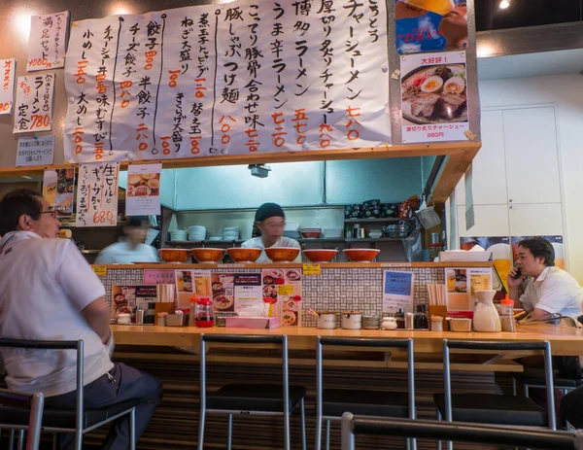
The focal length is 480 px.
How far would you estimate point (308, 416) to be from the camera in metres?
2.77

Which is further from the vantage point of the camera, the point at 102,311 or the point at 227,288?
the point at 227,288

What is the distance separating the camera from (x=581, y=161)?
5.68 m

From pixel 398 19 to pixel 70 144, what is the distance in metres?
2.36

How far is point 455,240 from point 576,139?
1.89 meters

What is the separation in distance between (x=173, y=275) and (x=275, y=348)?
1013 mm

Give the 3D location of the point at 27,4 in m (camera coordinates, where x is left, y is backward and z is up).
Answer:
(2.06, -3.76, 1.72)

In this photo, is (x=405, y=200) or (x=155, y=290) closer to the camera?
(x=155, y=290)

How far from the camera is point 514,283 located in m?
4.41

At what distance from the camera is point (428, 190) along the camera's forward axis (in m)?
5.05

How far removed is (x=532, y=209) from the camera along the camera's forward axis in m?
5.70

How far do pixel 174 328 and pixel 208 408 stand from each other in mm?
600

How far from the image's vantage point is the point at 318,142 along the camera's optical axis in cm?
294

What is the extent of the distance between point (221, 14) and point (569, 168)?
4559 mm

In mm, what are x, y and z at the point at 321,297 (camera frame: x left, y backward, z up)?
(-176, -2852, -432)

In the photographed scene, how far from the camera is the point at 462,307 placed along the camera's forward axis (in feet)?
8.82

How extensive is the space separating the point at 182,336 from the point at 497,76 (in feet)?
17.4

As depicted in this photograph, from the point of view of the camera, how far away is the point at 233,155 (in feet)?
10.1

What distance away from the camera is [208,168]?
22.5ft

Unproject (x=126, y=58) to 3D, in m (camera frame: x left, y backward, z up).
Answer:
(1.15, -3.36, 1.16)

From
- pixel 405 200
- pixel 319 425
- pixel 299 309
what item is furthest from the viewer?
pixel 405 200

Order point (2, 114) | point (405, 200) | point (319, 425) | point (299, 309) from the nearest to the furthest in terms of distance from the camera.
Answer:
1. point (319, 425)
2. point (299, 309)
3. point (2, 114)
4. point (405, 200)

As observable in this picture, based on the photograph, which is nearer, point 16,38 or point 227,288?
point 227,288
